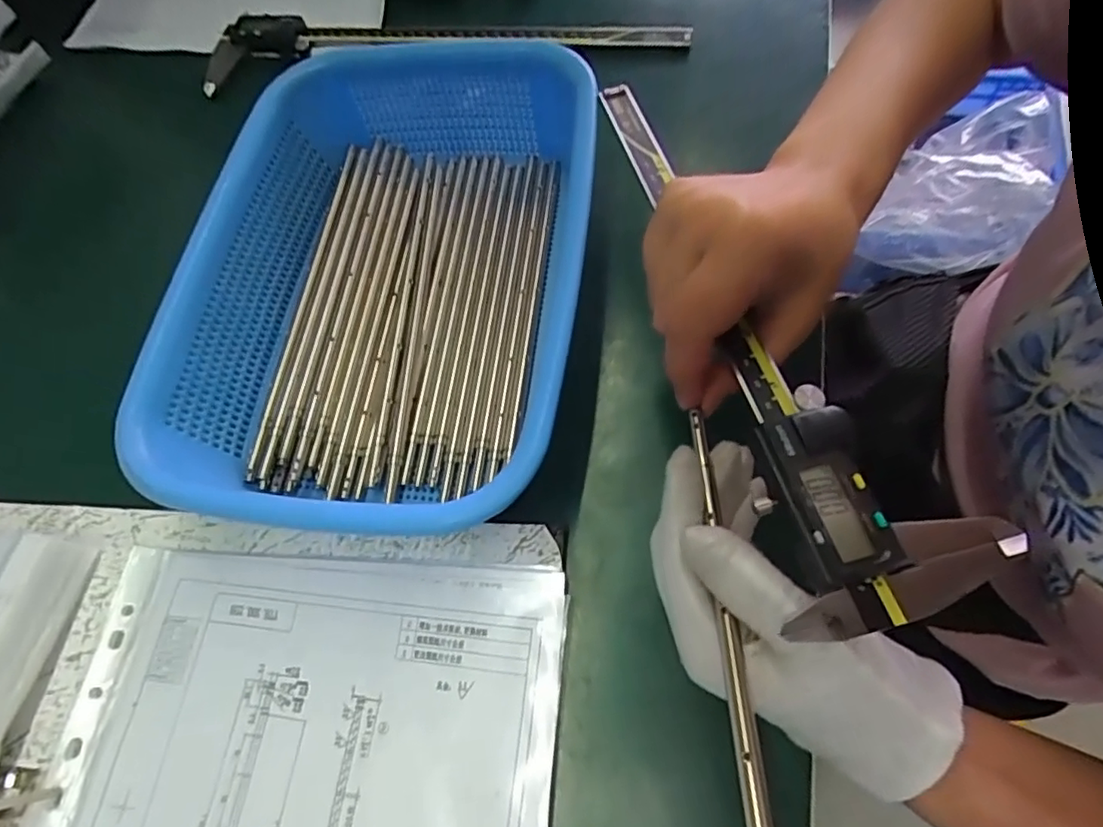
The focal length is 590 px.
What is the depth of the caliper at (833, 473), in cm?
24.9
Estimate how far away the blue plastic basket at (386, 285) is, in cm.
32.7
